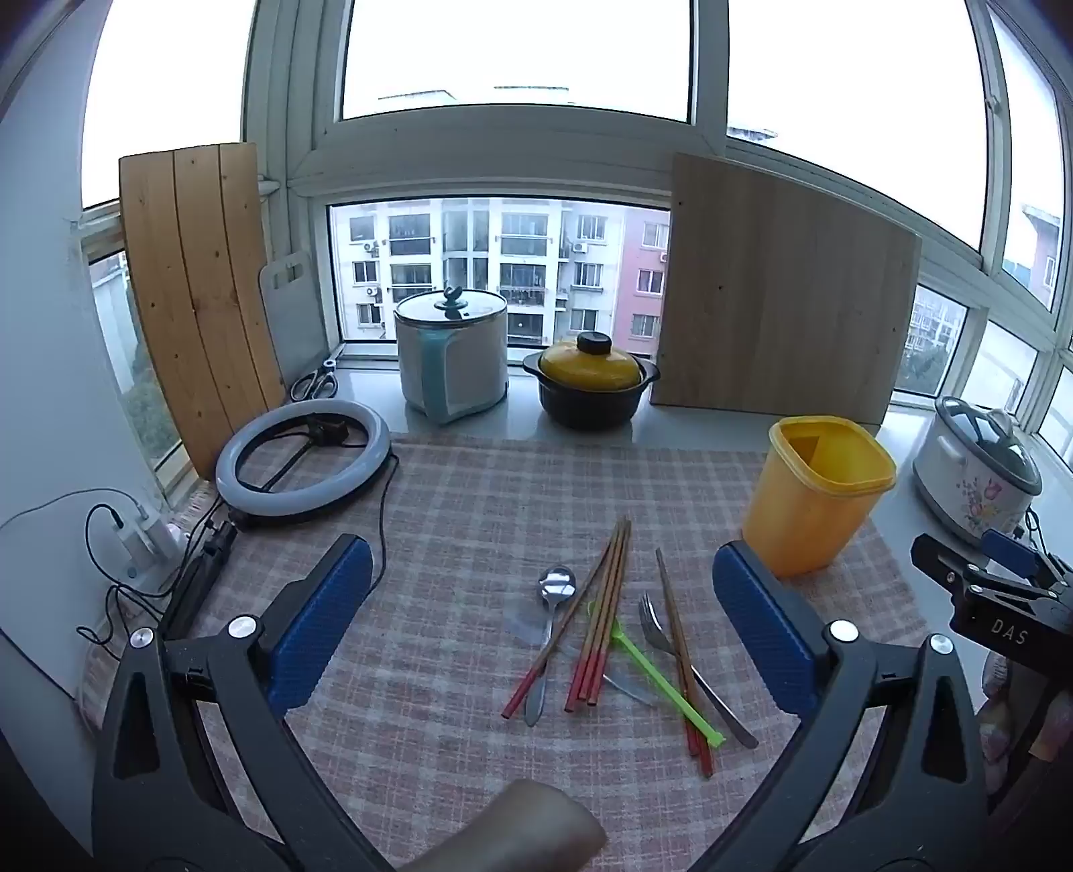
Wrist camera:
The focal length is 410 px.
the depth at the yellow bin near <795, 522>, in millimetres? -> 328
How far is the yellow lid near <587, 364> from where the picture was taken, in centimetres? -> 56.3
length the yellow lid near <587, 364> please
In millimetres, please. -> 141
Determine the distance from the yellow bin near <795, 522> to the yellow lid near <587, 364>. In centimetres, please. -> 34.1
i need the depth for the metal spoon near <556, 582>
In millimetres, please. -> 370
